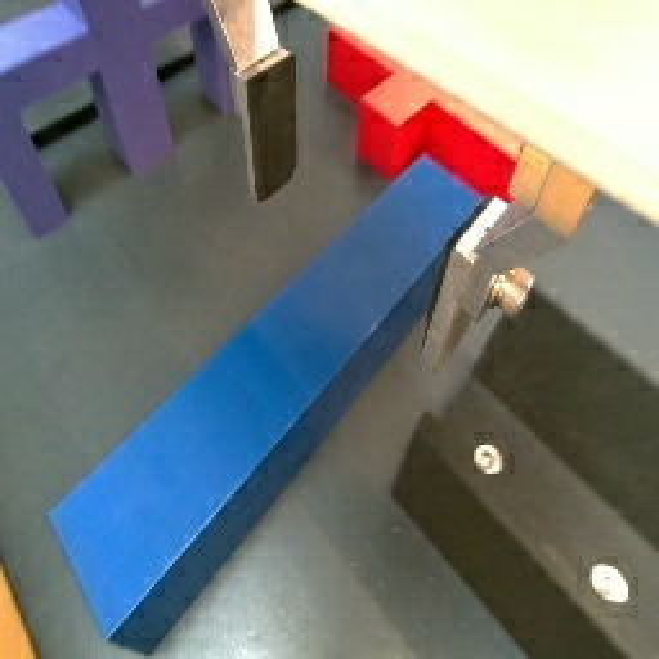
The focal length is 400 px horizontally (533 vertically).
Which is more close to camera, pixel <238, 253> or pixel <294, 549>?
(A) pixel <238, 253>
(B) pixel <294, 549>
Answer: (B)
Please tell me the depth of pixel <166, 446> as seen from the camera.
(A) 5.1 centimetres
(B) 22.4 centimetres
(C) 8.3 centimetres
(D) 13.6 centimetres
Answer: (D)
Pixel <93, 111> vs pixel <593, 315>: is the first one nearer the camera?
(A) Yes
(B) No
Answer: (B)
